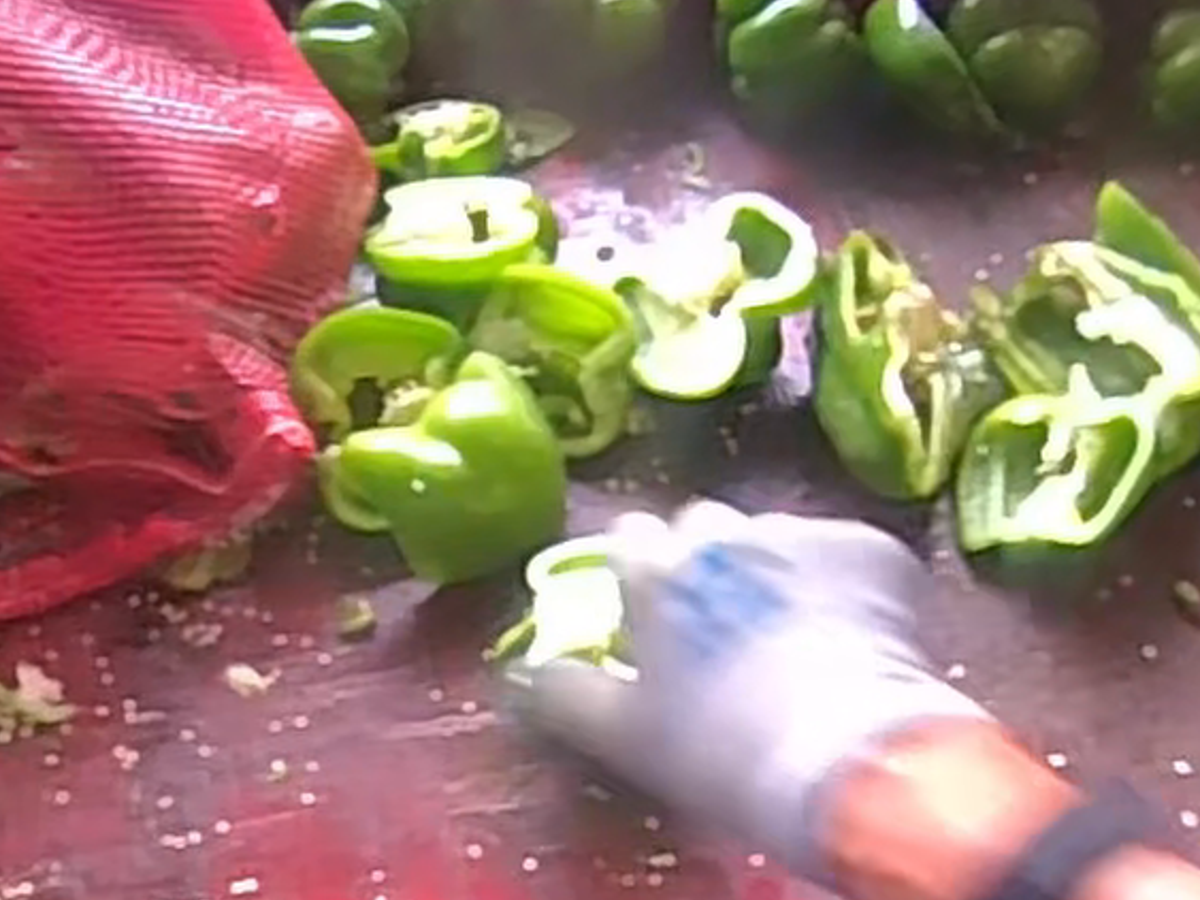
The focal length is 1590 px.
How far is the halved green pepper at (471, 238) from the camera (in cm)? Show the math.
Opposite edges: (363, 246), (556, 246)
Real size ≈ 8.5 cm
Size in the image = 556 - 363 = 193 px
Depth = focal length · real size / size in the image = 1590 · 8.5 / 193 = 70.0 cm
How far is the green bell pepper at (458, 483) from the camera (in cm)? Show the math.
Opposite edges: (337, 519), (532, 392)
Real size ≈ 9.0 cm
Size in the image = √((532 - 337)² + (519 - 392)²) = 233 px
Depth = focal length · real size / size in the image = 1590 · 9.0 / 233 = 61.4 cm
